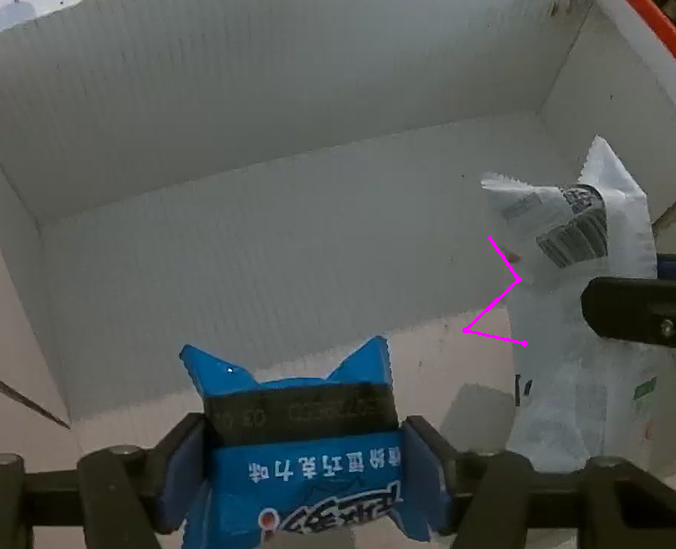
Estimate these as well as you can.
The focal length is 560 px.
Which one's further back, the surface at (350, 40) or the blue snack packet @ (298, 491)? The surface at (350, 40).
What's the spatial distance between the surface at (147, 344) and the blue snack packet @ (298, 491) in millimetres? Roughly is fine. About 108mm.
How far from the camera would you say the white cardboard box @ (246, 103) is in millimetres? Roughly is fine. About 217mm.
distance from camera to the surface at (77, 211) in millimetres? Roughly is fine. About 231mm.
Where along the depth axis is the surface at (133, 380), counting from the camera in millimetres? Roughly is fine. About 202mm.
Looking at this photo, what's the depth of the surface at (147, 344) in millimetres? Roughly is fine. About 209mm.
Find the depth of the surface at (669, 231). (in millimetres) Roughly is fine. About 217mm.
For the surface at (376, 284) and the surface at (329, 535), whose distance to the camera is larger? The surface at (376, 284).
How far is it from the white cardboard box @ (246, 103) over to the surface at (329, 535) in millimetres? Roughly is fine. About 169mm.
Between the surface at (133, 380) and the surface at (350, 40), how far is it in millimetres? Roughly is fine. About 158mm.
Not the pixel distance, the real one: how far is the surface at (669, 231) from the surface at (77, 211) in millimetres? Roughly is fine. About 266mm.
